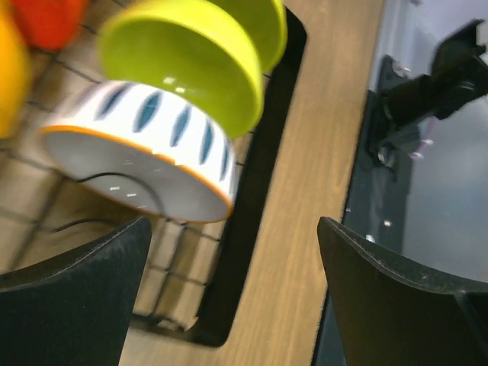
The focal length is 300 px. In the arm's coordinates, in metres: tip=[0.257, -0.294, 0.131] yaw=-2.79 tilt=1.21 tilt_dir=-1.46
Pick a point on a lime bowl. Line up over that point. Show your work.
Lime bowl: at (191, 69)
Where the gripper would land: (163, 240)
Offset right in the picture: about -0.009 m, ignoring height (the point only appears right of the landing spot because of the viewpoint)
Offset up in the picture: about 0.115 m
Picture right, in the arm's axes = (cos(yaw), sin(yaw)) = (cos(-2.79), sin(-2.79)) = (-0.939, -0.344)
Picture up, in the arm's axes = (-sin(yaw), cos(yaw)) = (0.344, -0.939)
Move = offset right * picture right + offset up * picture up = -0.009 * (-0.939, -0.344) + 0.115 * (0.344, -0.939) = (0.048, -0.105) m
New position = tip + move = (0.257, -0.294) + (0.048, -0.105) = (0.305, -0.399) m
Length of the move = sqrt(0.048^2 + (-0.105)^2) = 0.115 m
Lined up to begin with (within 0.02 m)? 0.115 >= 0.02, so no
